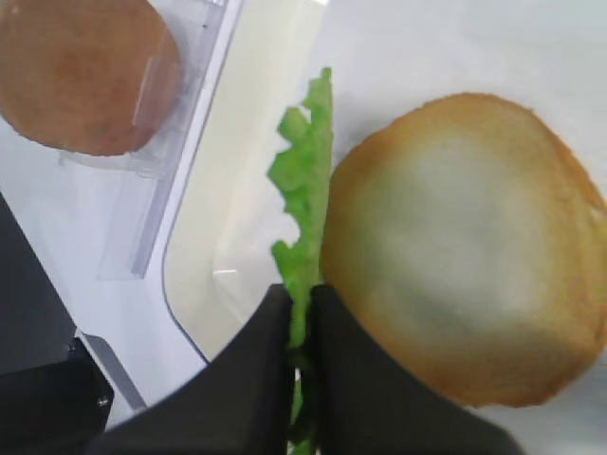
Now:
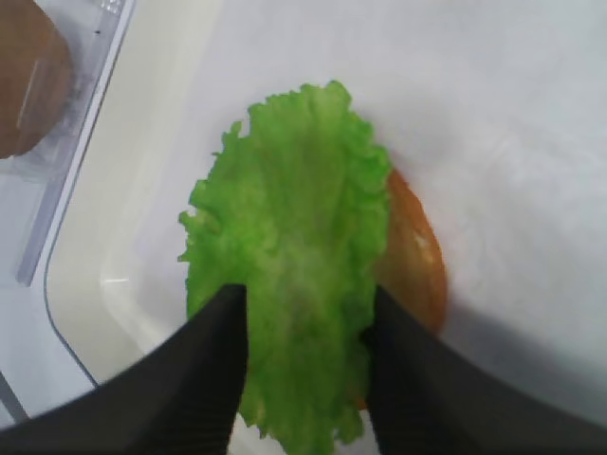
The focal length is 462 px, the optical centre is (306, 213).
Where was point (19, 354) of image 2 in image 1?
[135, 344]
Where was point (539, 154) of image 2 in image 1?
out of view
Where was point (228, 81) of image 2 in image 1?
[342, 62]
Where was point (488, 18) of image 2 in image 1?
out of view
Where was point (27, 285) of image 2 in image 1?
[142, 277]
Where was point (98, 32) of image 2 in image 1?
[205, 26]
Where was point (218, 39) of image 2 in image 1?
[330, 18]
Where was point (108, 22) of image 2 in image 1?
[214, 15]
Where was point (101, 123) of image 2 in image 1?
[214, 114]
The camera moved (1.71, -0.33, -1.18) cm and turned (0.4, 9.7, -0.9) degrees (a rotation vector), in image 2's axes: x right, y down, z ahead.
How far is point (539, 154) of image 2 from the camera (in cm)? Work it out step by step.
In image 1: out of view, so can't triangulate
Estimated depth ~ 13.4 cm
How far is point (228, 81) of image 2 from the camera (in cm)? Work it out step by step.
In image 1: (342, 62)
Lens distortion: small
Corrected for the turn = (342, 62) rotated by (-0.4, -9.7, 0.9) degrees = (266, 65)
Shift in x = 266 - 228 = 38 px
Pixels from centre = 266 - 306 = -40 px
Depth = (focal length * move right - pixels from centre * move ahead) / shift = (462 * 1.71 - (-40) * (-1.18)) / 38 = (790.02 - 47.2) / 38 = 742.82 / 38 = 19.5 cm
